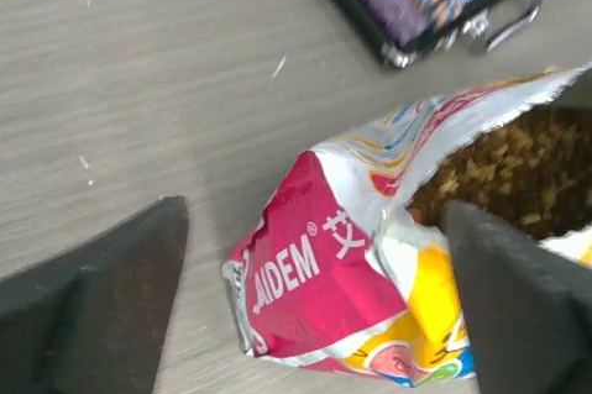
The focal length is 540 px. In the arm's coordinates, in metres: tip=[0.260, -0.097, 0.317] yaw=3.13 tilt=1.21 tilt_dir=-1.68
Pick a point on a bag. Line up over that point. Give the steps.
Bag: pixel (338, 271)
Spot straight below the gripper: (229, 281)
Gap right in the image ≈ 0.040 m
Gap up in the image ≈ -0.007 m
Image right, in the arm's axes = (cos(yaw), sin(yaw)) = (cos(3.13), sin(3.13)) = (-1.000, 0.012)
Image up, in the arm's axes = (-sin(yaw), cos(yaw)) = (-0.012, -1.000)
Move = gap right · image right + gap up · image up = 0.040 · (-1.000, 0.012) + (-0.007) · (-0.012, -1.000) = (-0.040, 0.007) m
Target = tip + move = (0.260, -0.097) + (-0.040, 0.007) = (0.220, -0.090) m
Distance to move = √((-0.040)² + 0.007²) = 0.041 m
Lined up to begin with (within 0.02 m)? 0.041 ≥ 0.02, so no
